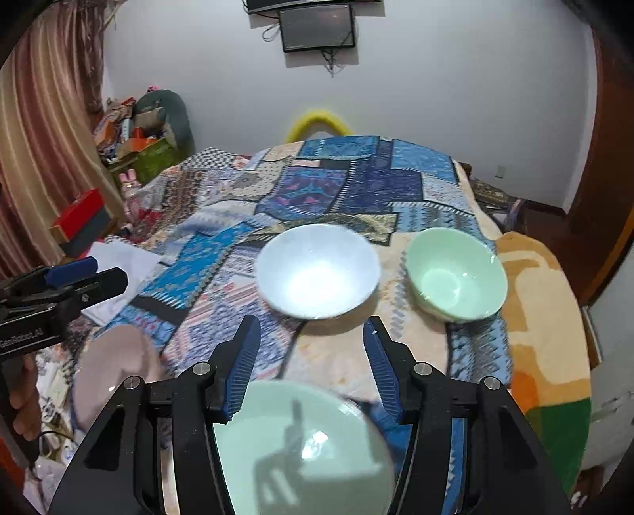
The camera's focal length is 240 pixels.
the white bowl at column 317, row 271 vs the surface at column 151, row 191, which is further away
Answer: The surface at column 151, row 191.
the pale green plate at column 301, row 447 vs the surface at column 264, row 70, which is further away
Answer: The surface at column 264, row 70.
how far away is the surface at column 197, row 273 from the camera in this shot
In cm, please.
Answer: 36.6 cm.
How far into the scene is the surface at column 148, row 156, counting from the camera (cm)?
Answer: 115.7 cm.
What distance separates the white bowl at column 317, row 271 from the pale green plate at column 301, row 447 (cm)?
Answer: 21.9 cm.
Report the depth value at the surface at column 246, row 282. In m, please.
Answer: 0.344 m.
